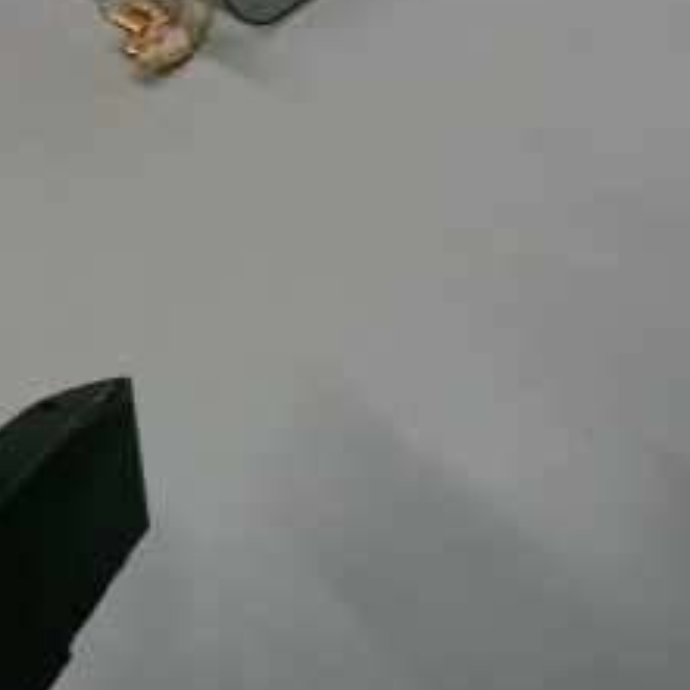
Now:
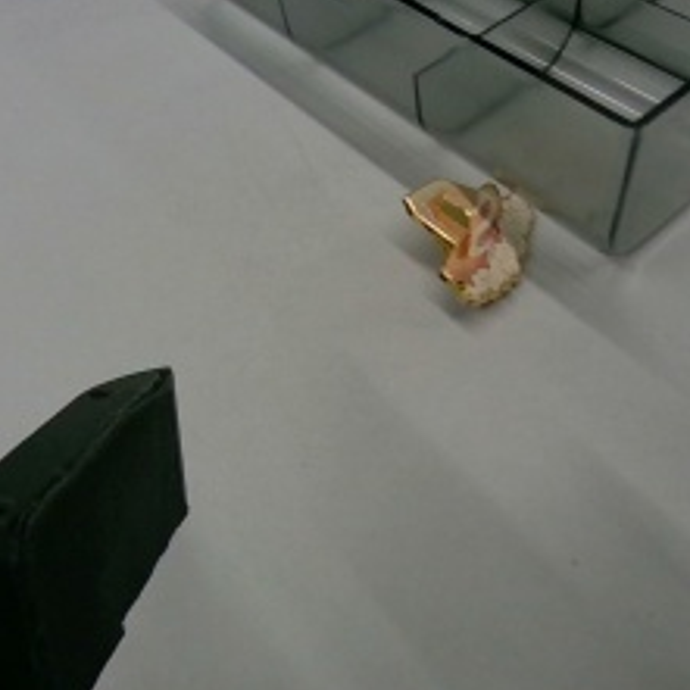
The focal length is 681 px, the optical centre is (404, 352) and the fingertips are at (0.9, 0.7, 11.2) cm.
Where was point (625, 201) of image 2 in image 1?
out of view
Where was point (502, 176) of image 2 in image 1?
out of view
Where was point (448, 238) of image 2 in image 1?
[131, 27]
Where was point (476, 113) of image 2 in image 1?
out of view
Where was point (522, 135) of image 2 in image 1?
out of view
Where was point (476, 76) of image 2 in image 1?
out of view
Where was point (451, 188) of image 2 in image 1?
out of view
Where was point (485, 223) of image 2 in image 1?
[165, 18]
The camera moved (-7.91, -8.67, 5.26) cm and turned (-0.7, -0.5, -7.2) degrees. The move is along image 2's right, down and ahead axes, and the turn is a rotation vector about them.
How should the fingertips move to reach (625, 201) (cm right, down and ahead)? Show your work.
Same point in image 1: out of view, so can't triangulate
Estimated depth ≈ 13.7 cm
Right of the camera = (x − centre x) × depth / focal length = (625 − 404) × 13.7 / 681 = 4.4 cm
Down from the camera = (y − centre y) × depth / focal length = (201 − 352) × 13.7 / 681 = -3.0 cm
Offset = (right, down, depth) − fingertips = (4.4, -3.0, 13.7) − (0.9, 0.7, 11.2) = (3.5, -3.7, 2.5) cm
Is that point where the fingertips would close? no
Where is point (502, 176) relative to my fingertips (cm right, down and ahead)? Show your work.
Same point in image 1: out of view, so can't triangulate
Estimated depth ≈ 16.6 cm
Right of the camera = (x − centre x) × depth / focal length = (502 − 404) × 16.6 / 681 = 2.4 cm
Down from the camera = (y − centre y) × depth / focal length = (176 − 352) × 16.6 / 681 = -4.3 cm
Offset = (right, down, depth) − fingertips = (2.4, -4.3, 16.6) − (0.9, 0.7, 11.2) = (1.5, -5.0, 5.4) cm
Is that point where the fingertips would close? no
